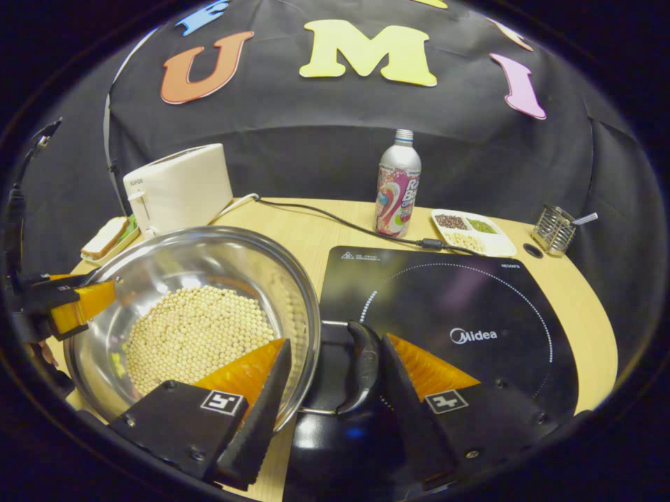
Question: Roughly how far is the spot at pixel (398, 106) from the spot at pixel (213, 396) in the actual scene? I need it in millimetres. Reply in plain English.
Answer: It's about 653 millimetres.

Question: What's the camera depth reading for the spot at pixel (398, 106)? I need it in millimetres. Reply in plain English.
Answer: It's roughly 440 millimetres from the lens.

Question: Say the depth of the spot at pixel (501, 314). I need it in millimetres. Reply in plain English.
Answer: Somewhere near 177 millimetres.

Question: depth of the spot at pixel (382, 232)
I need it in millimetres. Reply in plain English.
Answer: Its depth is about 375 millimetres.

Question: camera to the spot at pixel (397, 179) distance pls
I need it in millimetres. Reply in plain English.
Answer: Approximately 317 millimetres.

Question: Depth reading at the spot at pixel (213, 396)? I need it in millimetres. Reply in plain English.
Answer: Maybe 62 millimetres.

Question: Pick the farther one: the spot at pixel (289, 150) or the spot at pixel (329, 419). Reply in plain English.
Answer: It would be the spot at pixel (289, 150).

